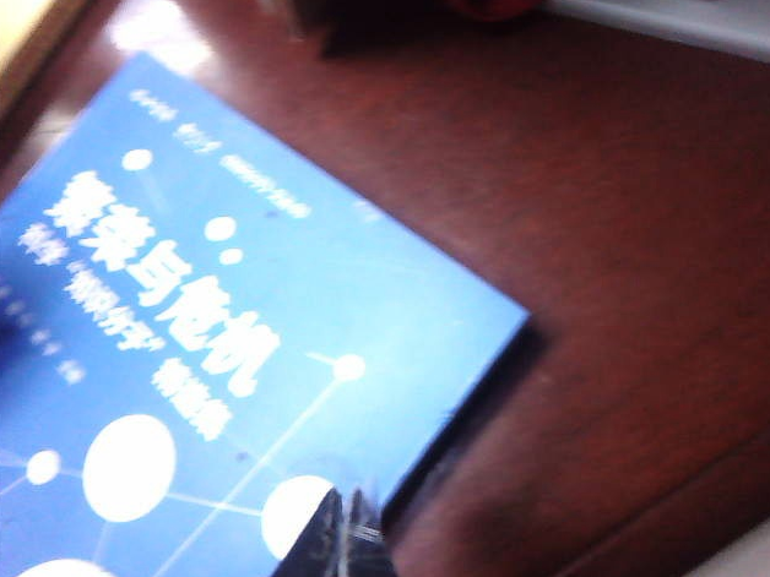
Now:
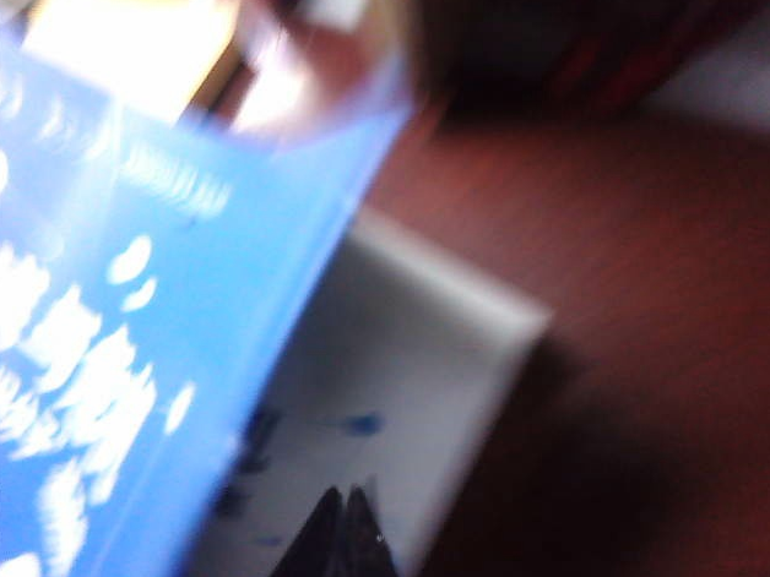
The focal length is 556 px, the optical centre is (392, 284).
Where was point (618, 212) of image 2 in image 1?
[508, 133]
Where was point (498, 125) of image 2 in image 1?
[385, 45]
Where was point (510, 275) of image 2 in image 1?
[401, 204]
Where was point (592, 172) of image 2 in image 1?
[482, 92]
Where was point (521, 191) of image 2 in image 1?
[411, 115]
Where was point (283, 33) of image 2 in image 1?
out of view
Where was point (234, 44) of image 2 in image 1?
out of view
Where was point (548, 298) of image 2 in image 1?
[440, 226]
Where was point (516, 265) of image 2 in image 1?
[407, 193]
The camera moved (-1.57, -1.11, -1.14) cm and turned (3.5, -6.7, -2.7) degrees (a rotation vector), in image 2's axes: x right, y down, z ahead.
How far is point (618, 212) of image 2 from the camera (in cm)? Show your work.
In image 1: (508, 133)
Lens distortion: small
With the camera's turn undone = (508, 133) rotated by (-3.5, 6.7, 2.7) degrees = (582, 172)
Shift in y = 172 − 212 = -40 px
Pixels from centre = 172 − 284 = -112 px
Depth = (focal length × move down − pixels from centre × move ahead) ÷ shift = (556 × (-1.11) − (-112) × (-1.14)) ÷ (-40) = (-617.16 − 127.68) ÷ (-40) = -744.84 ÷ (-40) = 18.6 cm
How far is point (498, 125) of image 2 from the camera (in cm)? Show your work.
In image 1: (385, 45)
Lens distortion: small
With the camera's turn undone = (385, 45) rotated by (-3.5, 6.7, 2.7) degrees = (460, 84)
Shift in y = 84 − 125 = -41 px
Pixels from centre = 84 − 284 = -200 px
Depth = (focal length × move down − pixels from centre × move ahead) ÷ shift = (556 × (-1.11) − (-200) × (-1.14)) ÷ (-41) = (-617.16 − 228) ÷ (-41) = -845.16 ÷ (-41) = 20.6 cm
